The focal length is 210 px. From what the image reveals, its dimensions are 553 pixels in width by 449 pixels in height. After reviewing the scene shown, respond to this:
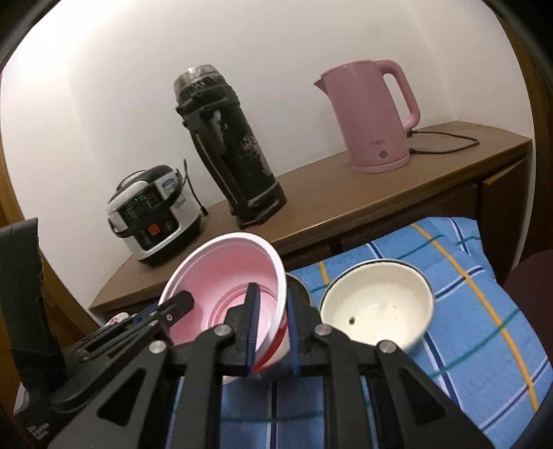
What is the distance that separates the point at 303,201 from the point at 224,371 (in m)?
0.370

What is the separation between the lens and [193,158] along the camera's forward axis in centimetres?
64.5

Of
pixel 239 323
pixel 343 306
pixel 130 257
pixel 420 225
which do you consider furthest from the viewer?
pixel 130 257

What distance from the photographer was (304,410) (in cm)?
14.0

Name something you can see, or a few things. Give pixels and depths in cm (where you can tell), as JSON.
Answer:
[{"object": "blue checked tablecloth", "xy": [467, 311]}, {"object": "white enamel bowl", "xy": [376, 311], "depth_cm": 19.7}, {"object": "dark chair seat", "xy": [532, 276]}]

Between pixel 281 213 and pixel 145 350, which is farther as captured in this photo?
pixel 281 213

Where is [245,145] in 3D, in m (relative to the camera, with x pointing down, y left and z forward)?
(-0.164, 0.044, 0.358)

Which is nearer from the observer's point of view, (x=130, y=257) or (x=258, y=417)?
(x=258, y=417)

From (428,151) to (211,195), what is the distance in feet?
2.201

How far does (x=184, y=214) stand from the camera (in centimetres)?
45.7

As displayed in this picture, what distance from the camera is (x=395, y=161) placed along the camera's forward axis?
0.346 m

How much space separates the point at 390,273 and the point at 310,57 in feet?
2.154

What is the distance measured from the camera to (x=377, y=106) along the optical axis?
0.309m

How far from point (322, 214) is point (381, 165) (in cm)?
17.5

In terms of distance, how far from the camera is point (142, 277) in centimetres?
45.1

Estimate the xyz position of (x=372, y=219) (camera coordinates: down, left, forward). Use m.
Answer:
(-0.027, -0.157, 0.298)

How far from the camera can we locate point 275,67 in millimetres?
497

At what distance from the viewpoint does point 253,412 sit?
0.504ft
